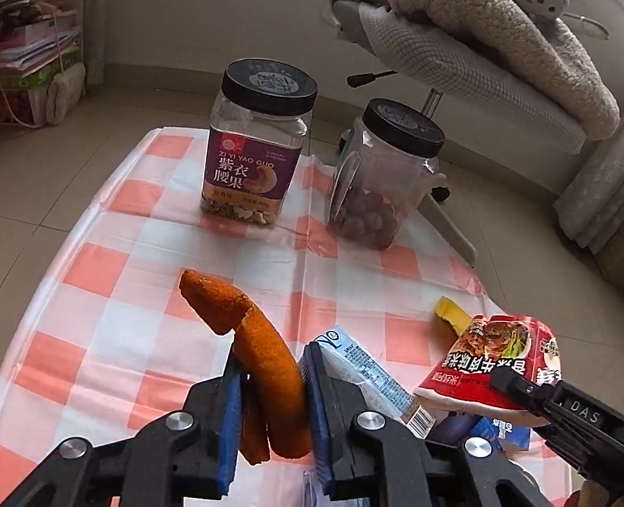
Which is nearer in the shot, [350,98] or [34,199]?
[34,199]

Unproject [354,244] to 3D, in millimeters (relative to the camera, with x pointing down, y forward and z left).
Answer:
(-12, 425, -52)

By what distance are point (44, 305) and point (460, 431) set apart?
388 mm

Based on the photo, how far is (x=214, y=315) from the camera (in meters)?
0.105

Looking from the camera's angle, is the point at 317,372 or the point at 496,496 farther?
the point at 317,372

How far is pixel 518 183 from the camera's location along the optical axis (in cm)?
135.0

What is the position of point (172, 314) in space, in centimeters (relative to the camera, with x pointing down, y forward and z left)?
(5.5, 29.9, 12.6)

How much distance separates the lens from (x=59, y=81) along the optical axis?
0.754 meters

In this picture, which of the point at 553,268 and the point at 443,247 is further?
the point at 553,268

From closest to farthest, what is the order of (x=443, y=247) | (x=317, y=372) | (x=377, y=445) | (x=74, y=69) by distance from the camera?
(x=377, y=445), (x=317, y=372), (x=443, y=247), (x=74, y=69)

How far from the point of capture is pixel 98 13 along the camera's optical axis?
2.534 ft

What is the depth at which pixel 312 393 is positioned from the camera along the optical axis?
9.0 centimetres

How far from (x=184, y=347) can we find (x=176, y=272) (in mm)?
83

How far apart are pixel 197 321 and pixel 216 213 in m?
0.141

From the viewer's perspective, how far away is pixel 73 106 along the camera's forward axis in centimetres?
90.5

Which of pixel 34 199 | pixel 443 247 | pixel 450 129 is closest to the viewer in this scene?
pixel 443 247

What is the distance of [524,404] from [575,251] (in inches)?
59.64

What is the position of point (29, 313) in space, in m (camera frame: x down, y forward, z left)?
(0.053, 0.245, 0.260)

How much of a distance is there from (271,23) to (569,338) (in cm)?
138.0

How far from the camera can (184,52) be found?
1017 mm

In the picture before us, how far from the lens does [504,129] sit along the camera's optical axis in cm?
120.2

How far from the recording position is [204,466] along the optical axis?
6.1 centimetres

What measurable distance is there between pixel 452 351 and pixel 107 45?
136.1 centimetres
